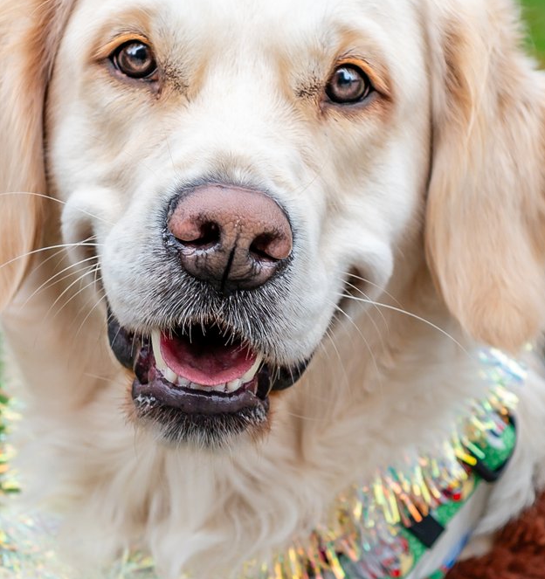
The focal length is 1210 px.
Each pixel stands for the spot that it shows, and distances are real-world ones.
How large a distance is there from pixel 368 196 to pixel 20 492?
0.93 m

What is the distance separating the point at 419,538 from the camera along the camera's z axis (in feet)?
6.94

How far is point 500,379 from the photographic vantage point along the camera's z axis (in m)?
2.25

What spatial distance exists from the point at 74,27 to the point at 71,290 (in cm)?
48

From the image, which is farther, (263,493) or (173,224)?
(263,493)

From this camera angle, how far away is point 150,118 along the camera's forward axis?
2.02 m

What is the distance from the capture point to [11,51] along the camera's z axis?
2254 millimetres

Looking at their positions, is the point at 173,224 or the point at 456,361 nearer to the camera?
the point at 173,224

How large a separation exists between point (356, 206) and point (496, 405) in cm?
48

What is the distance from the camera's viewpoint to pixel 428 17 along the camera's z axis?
2266 mm

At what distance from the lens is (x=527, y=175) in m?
2.26

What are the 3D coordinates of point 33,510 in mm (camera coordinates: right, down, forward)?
(-463, 428, 2362)

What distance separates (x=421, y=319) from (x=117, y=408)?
58cm

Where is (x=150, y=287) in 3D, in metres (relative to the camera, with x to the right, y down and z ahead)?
(-0.19, 0.00, 1.87)

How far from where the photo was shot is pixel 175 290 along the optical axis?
186cm

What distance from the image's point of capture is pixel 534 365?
2.30 meters

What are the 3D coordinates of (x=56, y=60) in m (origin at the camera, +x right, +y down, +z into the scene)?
(-0.40, -0.43, 2.25)

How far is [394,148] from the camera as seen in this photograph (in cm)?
213

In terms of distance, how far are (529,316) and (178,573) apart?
0.78 m

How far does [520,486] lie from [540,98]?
739 millimetres

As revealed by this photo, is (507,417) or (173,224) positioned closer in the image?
(173,224)
